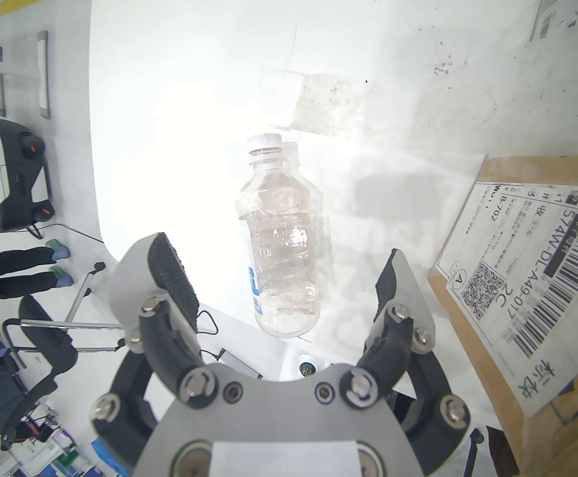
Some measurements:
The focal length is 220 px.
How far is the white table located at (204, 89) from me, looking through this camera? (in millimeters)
Approx. 216 mm
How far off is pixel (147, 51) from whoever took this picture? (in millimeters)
Approx. 223 mm
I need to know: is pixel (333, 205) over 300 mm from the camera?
No
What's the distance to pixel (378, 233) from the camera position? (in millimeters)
Approx. 204 mm
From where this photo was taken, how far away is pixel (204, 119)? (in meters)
Approx. 0.23 m
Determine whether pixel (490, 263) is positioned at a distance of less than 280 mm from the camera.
Yes
